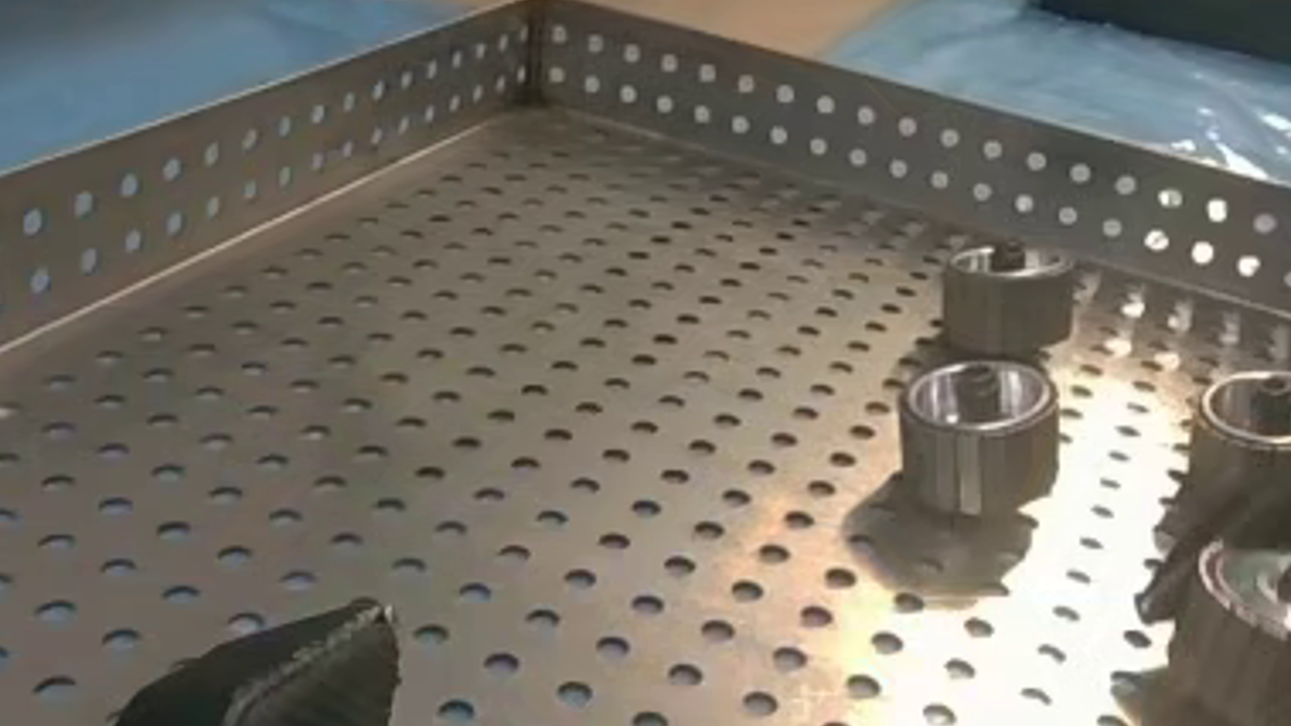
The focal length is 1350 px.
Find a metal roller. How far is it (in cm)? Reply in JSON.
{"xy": [982, 420], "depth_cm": 31.4}
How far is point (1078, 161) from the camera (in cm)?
42.8
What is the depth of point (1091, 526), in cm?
30.2
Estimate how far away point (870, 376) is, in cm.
34.9
